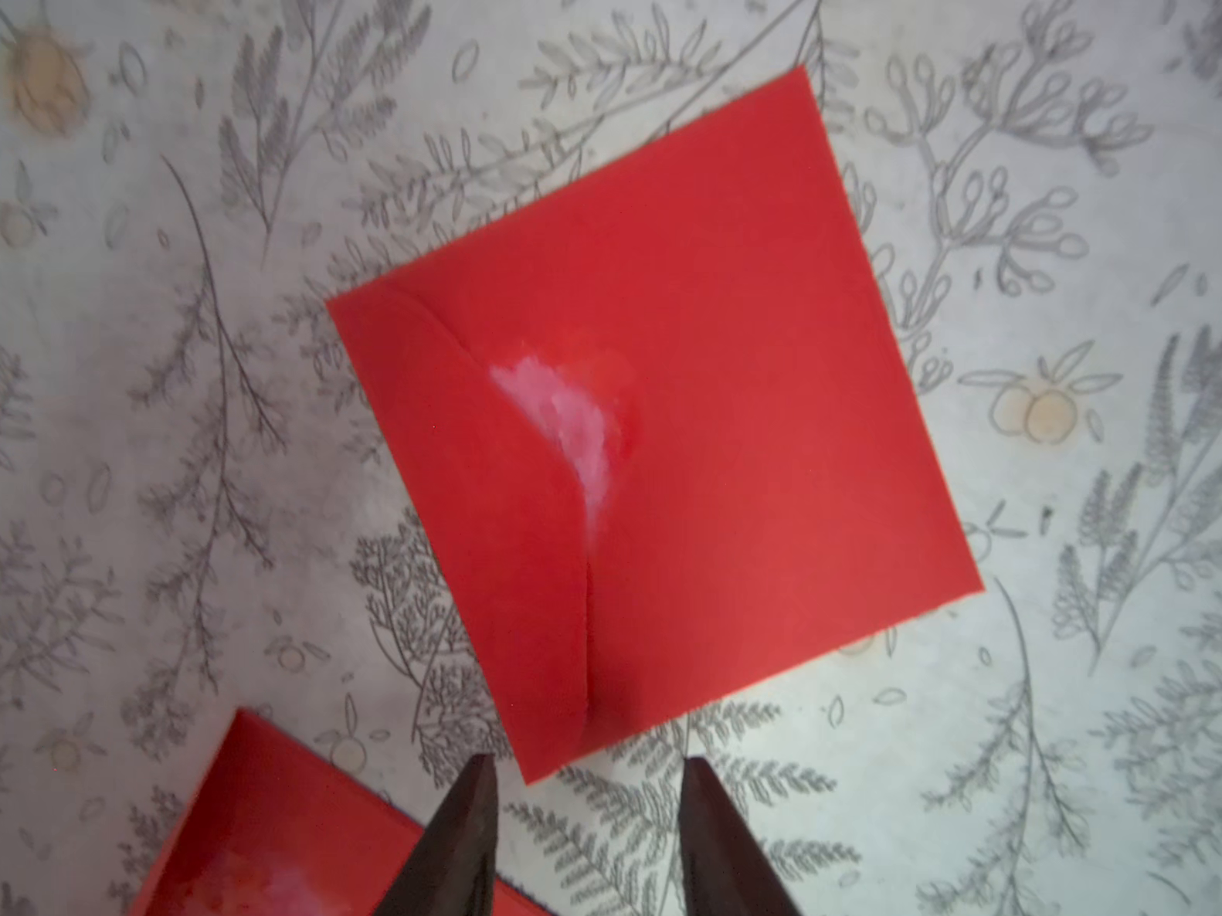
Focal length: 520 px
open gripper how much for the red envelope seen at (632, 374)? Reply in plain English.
My estimate is 10.6 cm.
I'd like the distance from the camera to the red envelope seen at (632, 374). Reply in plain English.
Estimated at 11.0 cm.
